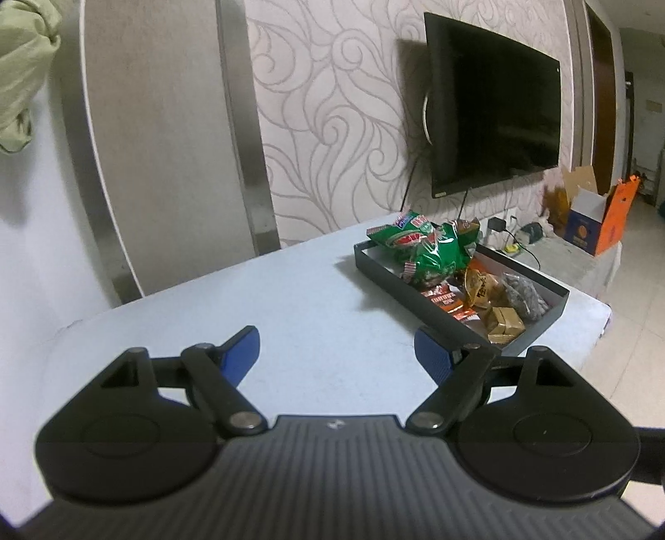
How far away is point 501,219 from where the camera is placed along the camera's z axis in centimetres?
107.8

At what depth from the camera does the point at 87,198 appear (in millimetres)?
437

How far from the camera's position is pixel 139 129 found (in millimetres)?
447

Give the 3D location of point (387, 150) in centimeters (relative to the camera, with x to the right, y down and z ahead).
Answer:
(14.8, -32.0, 77.7)

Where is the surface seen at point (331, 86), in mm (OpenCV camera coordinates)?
(-5, -427, 632)

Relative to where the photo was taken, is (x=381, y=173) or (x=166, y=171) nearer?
(x=166, y=171)

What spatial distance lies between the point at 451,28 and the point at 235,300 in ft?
2.799

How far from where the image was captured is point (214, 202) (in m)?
0.579

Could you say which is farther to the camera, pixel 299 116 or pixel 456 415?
pixel 299 116

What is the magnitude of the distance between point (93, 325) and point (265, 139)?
1.700ft

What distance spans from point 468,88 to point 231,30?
0.653 metres

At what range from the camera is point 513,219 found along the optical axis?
1.188 meters

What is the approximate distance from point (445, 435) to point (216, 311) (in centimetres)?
43.7

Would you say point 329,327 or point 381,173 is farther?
point 381,173

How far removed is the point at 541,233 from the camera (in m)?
1.239

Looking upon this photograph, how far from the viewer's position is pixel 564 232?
4.005 ft

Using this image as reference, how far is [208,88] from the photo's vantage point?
0.474 meters

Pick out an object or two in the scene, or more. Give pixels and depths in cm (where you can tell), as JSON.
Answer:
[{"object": "orange box", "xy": [599, 225], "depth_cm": 99.5}, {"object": "pale table", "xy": [291, 299], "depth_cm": 45.4}, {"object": "green snack bag", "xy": [433, 250], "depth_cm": 36.3}, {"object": "black TV", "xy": [495, 108], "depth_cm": 79.4}, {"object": "orange-red packet", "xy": [447, 302]}]
